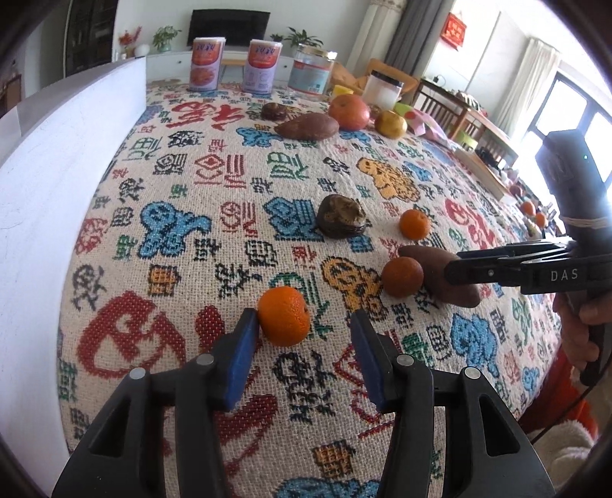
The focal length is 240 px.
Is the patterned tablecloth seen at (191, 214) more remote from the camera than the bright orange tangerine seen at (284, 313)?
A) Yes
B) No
A)
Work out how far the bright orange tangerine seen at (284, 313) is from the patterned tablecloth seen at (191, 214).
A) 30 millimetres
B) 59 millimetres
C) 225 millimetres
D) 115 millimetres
D)
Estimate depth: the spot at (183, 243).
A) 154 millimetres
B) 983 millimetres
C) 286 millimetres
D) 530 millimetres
A)
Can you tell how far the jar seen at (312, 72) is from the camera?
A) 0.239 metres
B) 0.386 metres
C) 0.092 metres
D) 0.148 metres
B)
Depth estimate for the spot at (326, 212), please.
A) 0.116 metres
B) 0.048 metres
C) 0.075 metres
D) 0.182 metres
D)
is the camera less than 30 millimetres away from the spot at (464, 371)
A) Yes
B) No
B)
